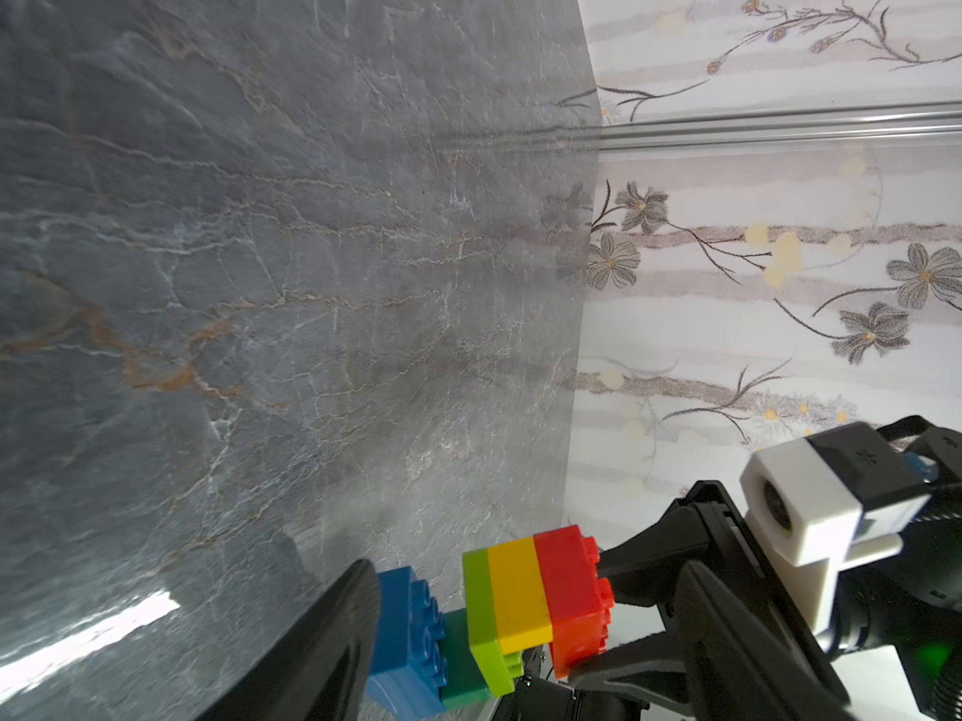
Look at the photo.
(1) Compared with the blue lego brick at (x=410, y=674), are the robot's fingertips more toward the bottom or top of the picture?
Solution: Top
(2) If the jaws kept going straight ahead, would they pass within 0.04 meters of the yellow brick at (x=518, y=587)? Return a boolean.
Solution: False
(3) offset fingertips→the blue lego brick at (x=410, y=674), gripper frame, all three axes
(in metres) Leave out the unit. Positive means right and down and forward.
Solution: [-0.039, +0.067, +0.016]
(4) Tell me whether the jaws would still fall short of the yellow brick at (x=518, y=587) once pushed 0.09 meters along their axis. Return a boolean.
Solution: False
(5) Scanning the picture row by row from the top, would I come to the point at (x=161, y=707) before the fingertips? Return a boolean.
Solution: False
